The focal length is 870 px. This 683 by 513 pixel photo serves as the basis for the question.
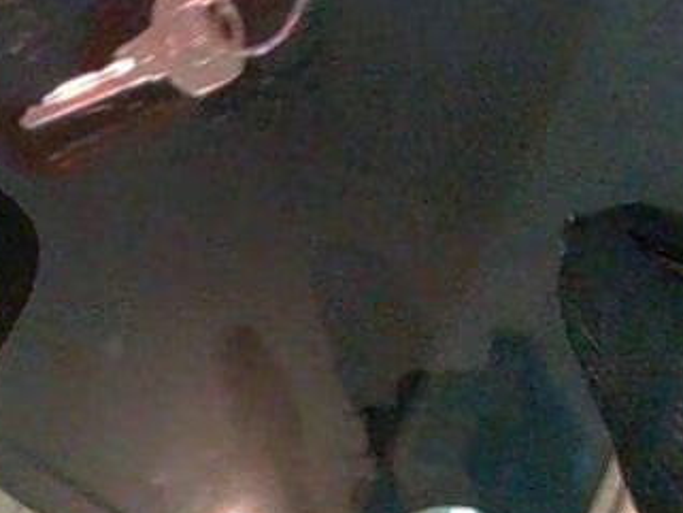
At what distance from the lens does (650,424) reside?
3.41 inches

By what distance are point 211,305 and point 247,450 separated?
0.031m

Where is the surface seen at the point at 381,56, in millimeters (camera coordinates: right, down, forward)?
(8, -43, 186)

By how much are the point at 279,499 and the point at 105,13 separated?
4.59 inches

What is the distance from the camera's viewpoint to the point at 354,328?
0.180 meters

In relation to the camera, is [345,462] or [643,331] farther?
[345,462]

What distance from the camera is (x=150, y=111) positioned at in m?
0.192

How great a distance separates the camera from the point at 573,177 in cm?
17.8

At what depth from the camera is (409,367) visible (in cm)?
17.8

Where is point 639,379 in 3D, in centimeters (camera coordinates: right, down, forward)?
(2.8, 1.2, 8.8)

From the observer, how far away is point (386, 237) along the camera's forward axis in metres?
0.181

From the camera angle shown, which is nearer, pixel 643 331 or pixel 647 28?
pixel 643 331

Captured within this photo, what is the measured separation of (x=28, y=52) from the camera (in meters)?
0.198

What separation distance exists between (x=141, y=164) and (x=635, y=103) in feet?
0.341

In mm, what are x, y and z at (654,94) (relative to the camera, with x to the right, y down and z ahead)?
(61, -32, 177)

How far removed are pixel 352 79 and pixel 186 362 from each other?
70 millimetres

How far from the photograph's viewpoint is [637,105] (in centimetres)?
17.8

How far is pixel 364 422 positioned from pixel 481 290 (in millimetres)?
35

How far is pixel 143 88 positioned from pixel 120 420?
7.5 cm

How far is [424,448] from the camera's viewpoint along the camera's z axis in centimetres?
17.8

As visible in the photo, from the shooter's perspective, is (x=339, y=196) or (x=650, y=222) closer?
(x=650, y=222)
